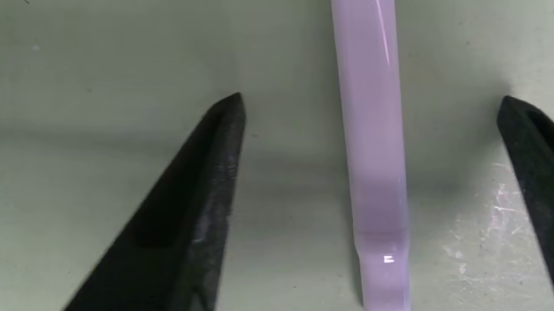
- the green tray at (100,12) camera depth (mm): 129
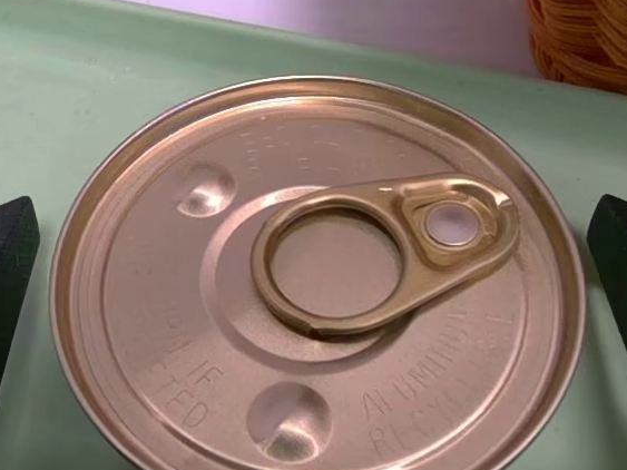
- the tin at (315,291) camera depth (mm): 99
